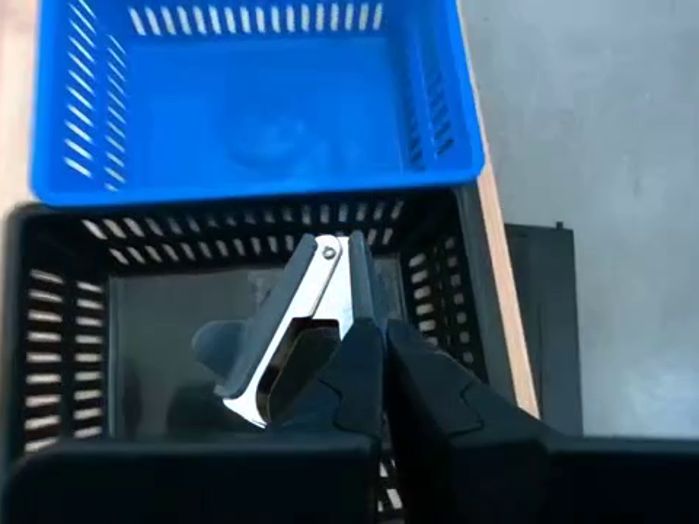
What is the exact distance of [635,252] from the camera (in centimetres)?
111.1

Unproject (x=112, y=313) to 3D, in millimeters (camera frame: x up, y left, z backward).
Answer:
(-21, 98, -192)

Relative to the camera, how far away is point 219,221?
169 mm

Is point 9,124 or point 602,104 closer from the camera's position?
point 9,124

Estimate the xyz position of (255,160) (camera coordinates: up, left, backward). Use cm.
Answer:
(4.7, 4.4, -21.7)

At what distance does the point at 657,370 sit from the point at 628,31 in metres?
0.874

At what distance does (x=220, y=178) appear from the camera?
0.214m

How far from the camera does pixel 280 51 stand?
0.229m

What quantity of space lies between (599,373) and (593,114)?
630 millimetres

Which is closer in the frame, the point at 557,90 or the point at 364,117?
the point at 364,117

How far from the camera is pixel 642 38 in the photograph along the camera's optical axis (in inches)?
49.22

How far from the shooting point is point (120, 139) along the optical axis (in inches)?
8.04

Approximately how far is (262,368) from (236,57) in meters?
0.168

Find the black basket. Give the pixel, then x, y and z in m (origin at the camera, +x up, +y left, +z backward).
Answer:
(64, 335), at (-0.026, 0.102, -0.165)

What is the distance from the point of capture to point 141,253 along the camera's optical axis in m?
0.184

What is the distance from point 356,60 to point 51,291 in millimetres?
169

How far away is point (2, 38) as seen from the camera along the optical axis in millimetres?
219

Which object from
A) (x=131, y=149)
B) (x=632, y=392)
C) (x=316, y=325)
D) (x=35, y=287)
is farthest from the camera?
(x=632, y=392)
